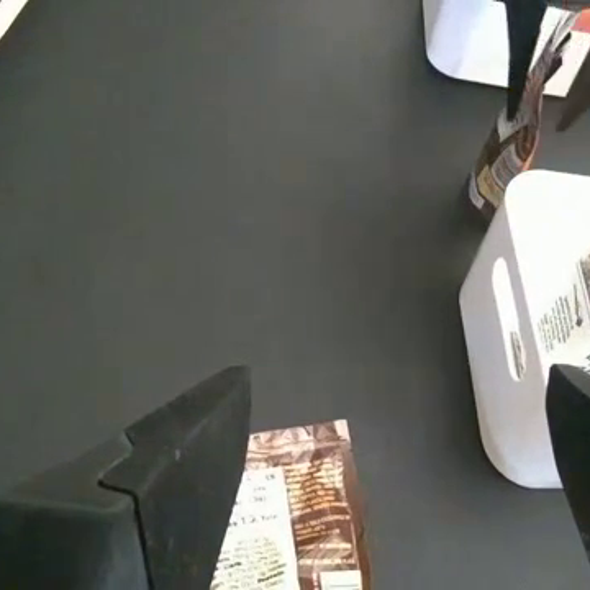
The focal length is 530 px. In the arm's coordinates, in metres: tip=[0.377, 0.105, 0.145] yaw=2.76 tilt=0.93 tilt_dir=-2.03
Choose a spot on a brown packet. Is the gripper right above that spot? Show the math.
Brown packet: at (285, 508)
Where the gripper would land: (322, 517)
Error right in the picture ≈ -0.016 m
Error up in the picture ≈ 0.003 m
Picture right, in the arm's axes = (cos(yaw), sin(yaw)) = (cos(2.76), sin(2.76)) = (-0.928, 0.372)
Picture up, in the arm's axes = (-sin(yaw), cos(yaw)) = (-0.372, -0.928)
Move = error right * picture right + error up * picture up = -0.016 * (-0.928, 0.372) + 0.003 * (-0.372, -0.928) = (0.014, -0.009) m
Goal = tip + move = (0.377, 0.105) + (0.014, -0.009) = (0.391, 0.096) m
Distance to move = sqrt(0.014^2 + (-0.009)^2) = 0.017 m
Lined up (within 0.02 m)? 0.017 < 0.02, so yes
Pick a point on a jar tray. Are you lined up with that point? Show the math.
Jar tray: at (531, 423)
Where the gripper would land: (322, 517)
Error right in the picture ≈ 0.079 m
Error up in the picture ≈ 0.028 m
Picture right, in the arm's axes = (cos(yaw), sin(yaw)) = (cos(2.76), sin(2.76)) = (-0.928, 0.372)
Picture up, in the arm's axes = (-sin(yaw), cos(yaw)) = (-0.372, -0.928)
Move = error right * picture right + error up * picture up = 0.079 * (-0.928, 0.372) + 0.028 * (-0.372, -0.928) = (-0.084, 0.003) m
Goal = tip + move = (0.377, 0.105) + (-0.084, 0.003) = (0.293, 0.108) m
Distance to move = sqrt((-0.084)^2 + 0.003^2) = 0.084 m
Lined up (within 0.02 m)? 0.084 >= 0.02, so no
